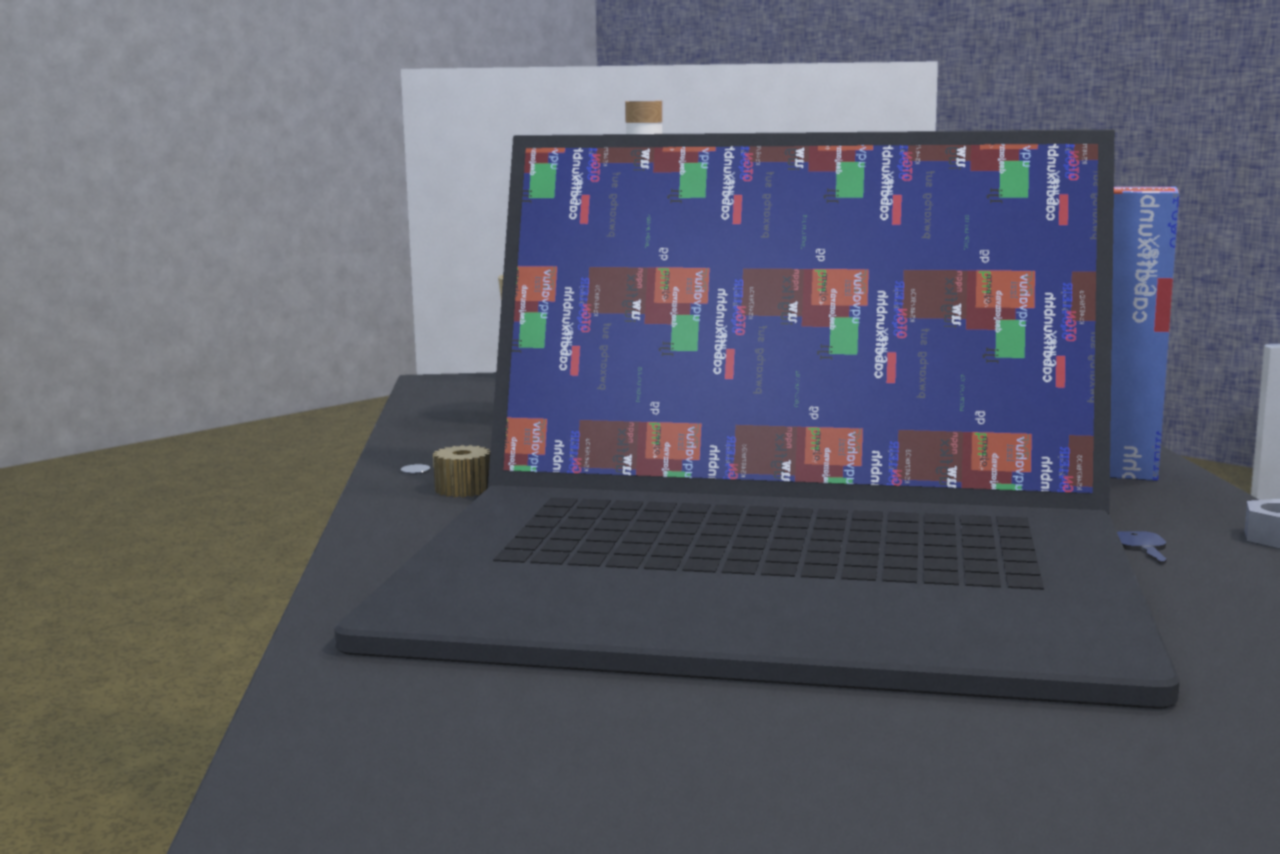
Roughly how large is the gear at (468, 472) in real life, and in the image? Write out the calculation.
True size ≈ 3.3 cm
Endpoints: (434, 472), (488, 472)
Apparent size = 488 − 434 = 54 px
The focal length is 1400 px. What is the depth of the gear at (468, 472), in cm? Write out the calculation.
Depth = focal length × true size / apparent size = 1400 × 3.3 / 54 = 85.6 cm
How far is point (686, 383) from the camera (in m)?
0.814
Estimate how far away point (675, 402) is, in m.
0.813
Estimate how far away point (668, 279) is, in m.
0.824
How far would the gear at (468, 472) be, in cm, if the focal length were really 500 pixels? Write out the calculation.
Depth = focal length × true size / apparent size = 500 × 3.3 / 54 = 30.6 cm
